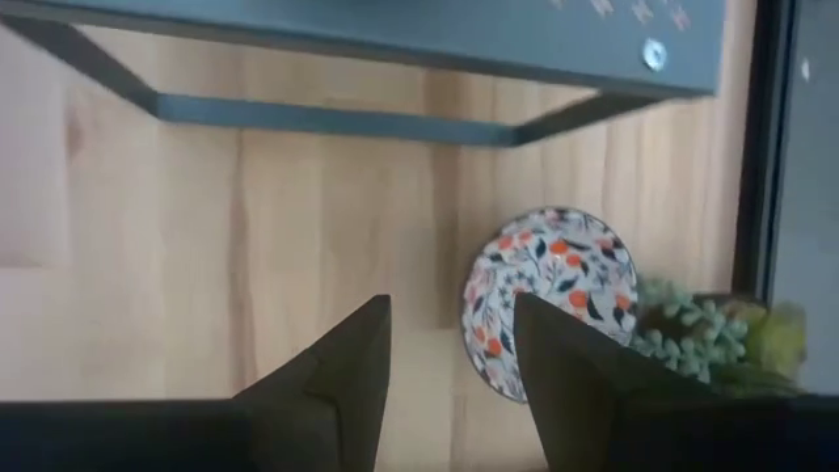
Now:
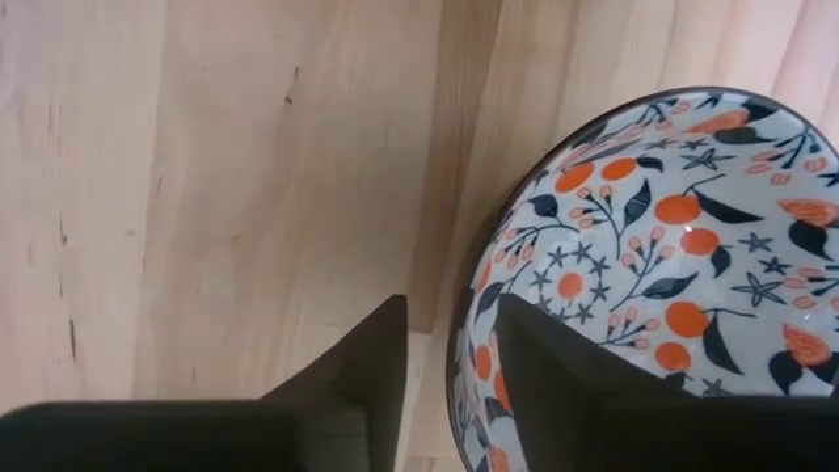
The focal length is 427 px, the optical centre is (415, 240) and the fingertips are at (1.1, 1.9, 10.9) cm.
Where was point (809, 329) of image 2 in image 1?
[622, 293]
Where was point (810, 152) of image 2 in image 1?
[590, 222]
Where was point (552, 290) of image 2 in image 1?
[509, 296]
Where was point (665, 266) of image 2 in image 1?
[563, 275]
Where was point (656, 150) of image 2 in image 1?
[536, 227]
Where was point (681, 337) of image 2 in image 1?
[577, 308]
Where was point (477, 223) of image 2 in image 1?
[466, 269]
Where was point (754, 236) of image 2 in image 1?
[592, 255]
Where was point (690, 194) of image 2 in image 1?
[561, 240]
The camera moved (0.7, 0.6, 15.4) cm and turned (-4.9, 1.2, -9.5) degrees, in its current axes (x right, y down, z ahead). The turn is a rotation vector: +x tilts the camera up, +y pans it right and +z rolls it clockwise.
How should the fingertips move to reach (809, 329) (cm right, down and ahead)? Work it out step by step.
Match in image 1: (622, 293)
Lens distortion: small
Without the rotation = (622, 293) rotated by (4.9, -1.2, 9.5) degrees = (601, 288)
Parallax in x = 601 − 809 = -208 px
Pixels from centre = 601 − 415 = 186 px
Depth = (focal length × move right − pixels from centre × move ahead) / parallax = (427 × 0.7 − 186 × 15.4) / (-208) = (298.9 − 2864.4) / (-208) = -2565.5 / (-208) = 12.3 cm
Right of the camera ≈ 11.5 cm
Down from the camera ≈ 2.6 cm
Offset = (right, down, depth) − fingertips = (11.5, 2.6, 12.3) − (1.1, 1.9, 10.9) = (10.4, 0.7, 1.4) cm
Would the fingertips close on that exact spot? no
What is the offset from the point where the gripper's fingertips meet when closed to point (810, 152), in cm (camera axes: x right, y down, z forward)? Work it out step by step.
Match in image 1: (590, 222)
Lens distortion: small
Without the rotation = (590, 222) rotated by (4.9, -1.2, 9.5) degrees = (584, 214)
Parallax in x = 584 − 810 = -226 px
Pixels from centre = 584 − 415 = 169 px
Depth = (focal length × move right − pixels from centre × move ahead) / parallax = (427 × 0.7 − 169 × 15.4) / (-226) = (298.9 − 2602.6) / (-226) = -2303.7 / (-226) = 10.2 cm
Right of the camera ≈ 9.6 cm
Down from the camera ≈ -2.1 cm
Offset = (right, down, depth) − fingertips = (9.6, -2.1, 10.2) − (1.1, 1.9, 10.9) = (8.5, -4.0, -0.7) cm
Would the fingertips close on that exact spot? no
